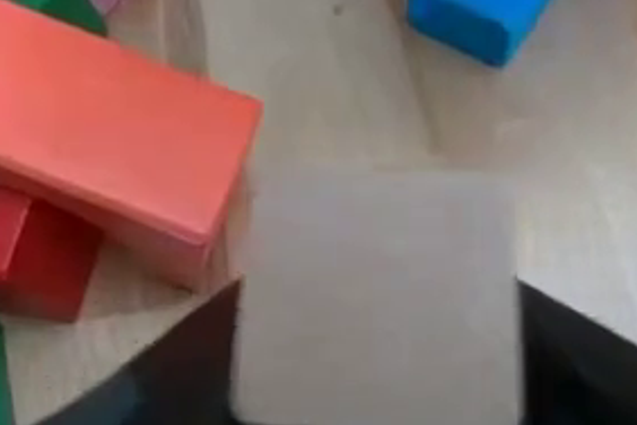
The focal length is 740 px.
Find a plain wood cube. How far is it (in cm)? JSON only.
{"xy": [373, 326], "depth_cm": 8.0}
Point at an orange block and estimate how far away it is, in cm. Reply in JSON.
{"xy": [64, 111], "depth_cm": 12.5}
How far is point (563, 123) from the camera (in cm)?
15.4
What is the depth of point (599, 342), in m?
0.08
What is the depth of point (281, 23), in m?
0.17
